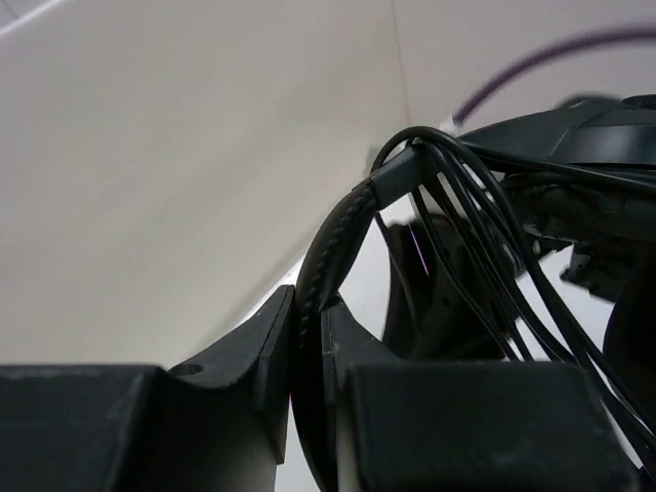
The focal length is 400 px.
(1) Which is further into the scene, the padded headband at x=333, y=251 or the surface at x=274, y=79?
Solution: surface at x=274, y=79
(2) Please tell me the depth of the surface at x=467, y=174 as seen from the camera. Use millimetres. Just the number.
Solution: 119
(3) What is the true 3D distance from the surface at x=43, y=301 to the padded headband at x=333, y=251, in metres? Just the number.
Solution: 0.540
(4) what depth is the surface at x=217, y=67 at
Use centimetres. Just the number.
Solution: 54.6
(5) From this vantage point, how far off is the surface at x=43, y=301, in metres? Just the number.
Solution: 0.508
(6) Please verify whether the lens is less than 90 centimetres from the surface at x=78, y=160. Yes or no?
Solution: Yes
